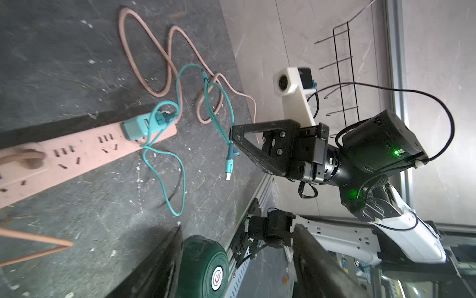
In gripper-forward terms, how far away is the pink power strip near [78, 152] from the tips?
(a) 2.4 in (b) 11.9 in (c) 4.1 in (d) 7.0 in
(c)
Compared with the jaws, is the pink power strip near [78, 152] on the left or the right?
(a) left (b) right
(a)
